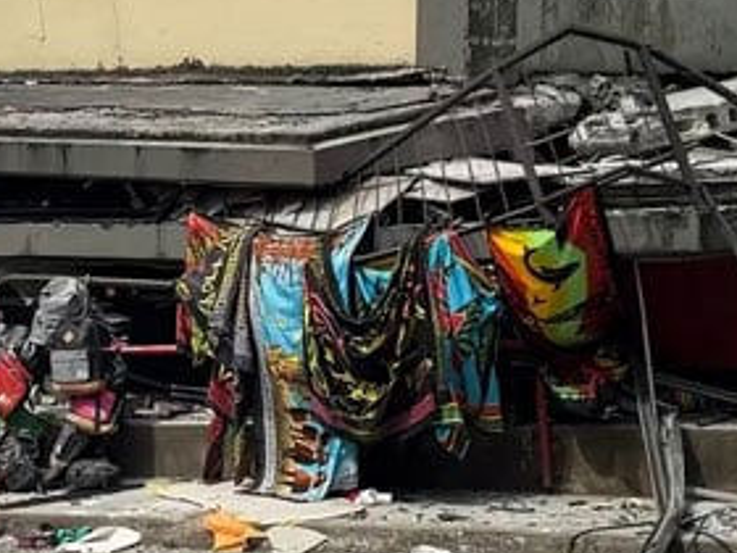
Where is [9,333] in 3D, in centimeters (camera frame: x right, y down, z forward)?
(-228, 36, 972)

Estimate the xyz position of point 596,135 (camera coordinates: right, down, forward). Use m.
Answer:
(1.49, -0.93, 10.43)

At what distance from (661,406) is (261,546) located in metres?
2.41

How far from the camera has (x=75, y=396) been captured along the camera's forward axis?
929 cm

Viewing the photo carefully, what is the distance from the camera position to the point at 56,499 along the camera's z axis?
9060 millimetres

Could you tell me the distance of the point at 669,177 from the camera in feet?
29.5

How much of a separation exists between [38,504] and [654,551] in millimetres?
3650

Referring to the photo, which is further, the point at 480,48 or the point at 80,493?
the point at 480,48

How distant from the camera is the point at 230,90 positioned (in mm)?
12122

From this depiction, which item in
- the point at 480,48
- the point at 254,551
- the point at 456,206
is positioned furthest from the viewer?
the point at 480,48

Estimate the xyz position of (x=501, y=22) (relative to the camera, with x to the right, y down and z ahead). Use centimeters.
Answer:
(98, -188, 1164)

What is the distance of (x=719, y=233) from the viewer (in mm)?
8539

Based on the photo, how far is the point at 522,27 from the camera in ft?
38.8

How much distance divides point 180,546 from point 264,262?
1.69 meters

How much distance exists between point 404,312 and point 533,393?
39.5 inches

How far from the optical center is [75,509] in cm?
870

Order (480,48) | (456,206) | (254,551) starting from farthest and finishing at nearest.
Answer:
(480,48)
(456,206)
(254,551)

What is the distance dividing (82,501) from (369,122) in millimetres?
2951

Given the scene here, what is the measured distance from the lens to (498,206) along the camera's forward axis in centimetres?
970

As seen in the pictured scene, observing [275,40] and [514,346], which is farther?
[275,40]

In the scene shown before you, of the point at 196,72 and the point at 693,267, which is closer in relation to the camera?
the point at 693,267

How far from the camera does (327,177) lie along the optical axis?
30.5 ft

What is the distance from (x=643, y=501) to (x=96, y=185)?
4.52 meters
